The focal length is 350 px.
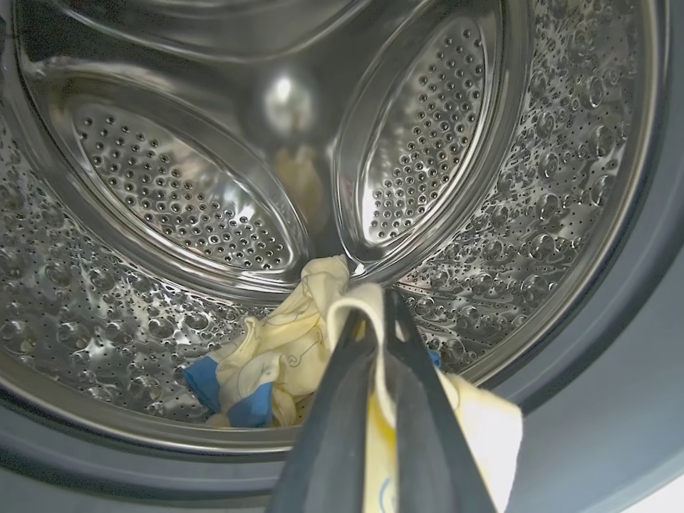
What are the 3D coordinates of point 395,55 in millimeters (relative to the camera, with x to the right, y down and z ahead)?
(51, -192, 321)

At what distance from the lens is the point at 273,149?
1.191 feet

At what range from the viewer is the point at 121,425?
213 mm

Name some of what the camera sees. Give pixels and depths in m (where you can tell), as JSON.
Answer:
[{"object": "steel drum", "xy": [422, 143], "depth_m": 0.390}, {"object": "clothes", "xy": [479, 427]}]

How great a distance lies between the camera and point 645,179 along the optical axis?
12.7 centimetres

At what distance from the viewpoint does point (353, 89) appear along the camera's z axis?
334mm

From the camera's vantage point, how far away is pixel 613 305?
146 mm

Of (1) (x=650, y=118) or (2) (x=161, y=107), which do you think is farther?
(2) (x=161, y=107)

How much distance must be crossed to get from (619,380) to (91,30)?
0.41 meters

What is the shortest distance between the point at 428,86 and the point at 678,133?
0.910 feet

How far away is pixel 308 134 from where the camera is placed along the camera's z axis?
354mm

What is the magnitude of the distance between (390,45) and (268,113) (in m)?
0.13

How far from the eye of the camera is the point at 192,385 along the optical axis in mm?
299

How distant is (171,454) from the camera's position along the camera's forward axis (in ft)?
0.71

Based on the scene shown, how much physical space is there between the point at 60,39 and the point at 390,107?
0.28 metres

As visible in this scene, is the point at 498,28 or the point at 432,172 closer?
the point at 498,28

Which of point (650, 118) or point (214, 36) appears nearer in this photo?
point (650, 118)

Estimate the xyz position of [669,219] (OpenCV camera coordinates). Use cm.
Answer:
(12.4, -1.4, 11.7)
